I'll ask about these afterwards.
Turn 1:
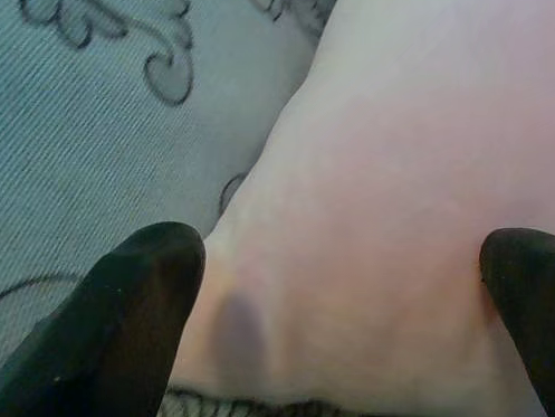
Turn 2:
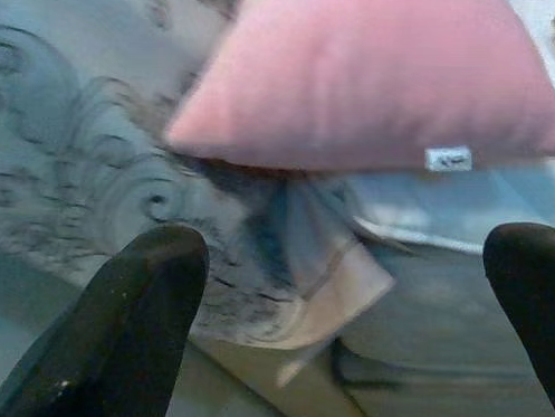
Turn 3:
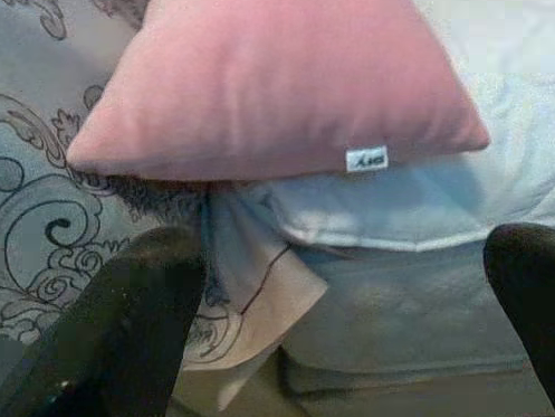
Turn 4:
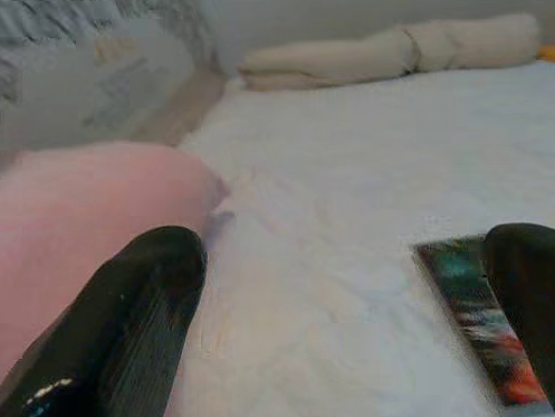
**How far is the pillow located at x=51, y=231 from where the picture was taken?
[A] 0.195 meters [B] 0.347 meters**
B

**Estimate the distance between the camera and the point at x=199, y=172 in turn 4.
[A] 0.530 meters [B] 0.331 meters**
A

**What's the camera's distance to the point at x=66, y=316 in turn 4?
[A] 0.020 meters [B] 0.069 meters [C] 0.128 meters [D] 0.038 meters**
B

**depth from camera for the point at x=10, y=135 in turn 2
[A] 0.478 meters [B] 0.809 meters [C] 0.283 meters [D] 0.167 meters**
C

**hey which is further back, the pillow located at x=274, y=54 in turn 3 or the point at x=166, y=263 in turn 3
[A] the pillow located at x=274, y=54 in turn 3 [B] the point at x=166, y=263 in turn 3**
A

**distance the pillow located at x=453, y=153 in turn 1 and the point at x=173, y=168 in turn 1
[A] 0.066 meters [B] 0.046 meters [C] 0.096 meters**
C

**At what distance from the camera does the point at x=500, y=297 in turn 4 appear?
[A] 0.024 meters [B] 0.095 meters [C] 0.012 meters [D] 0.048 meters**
B

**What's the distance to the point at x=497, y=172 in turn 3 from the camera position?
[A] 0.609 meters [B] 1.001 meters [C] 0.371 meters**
C

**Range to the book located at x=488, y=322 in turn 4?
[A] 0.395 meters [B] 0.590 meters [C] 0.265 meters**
A

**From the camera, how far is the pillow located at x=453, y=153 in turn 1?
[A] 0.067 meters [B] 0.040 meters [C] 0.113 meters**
C

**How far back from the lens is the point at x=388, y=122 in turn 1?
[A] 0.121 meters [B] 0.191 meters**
A

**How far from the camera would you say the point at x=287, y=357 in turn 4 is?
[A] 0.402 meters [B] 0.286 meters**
A

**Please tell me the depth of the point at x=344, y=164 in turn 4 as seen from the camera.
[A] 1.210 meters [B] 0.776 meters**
B

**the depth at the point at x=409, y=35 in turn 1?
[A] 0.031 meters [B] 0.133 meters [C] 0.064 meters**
B

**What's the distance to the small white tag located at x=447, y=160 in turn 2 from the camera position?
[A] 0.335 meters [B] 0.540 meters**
A

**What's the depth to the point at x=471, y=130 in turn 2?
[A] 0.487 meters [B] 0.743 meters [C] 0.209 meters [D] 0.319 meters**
D

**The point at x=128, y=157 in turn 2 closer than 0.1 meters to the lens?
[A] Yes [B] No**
B

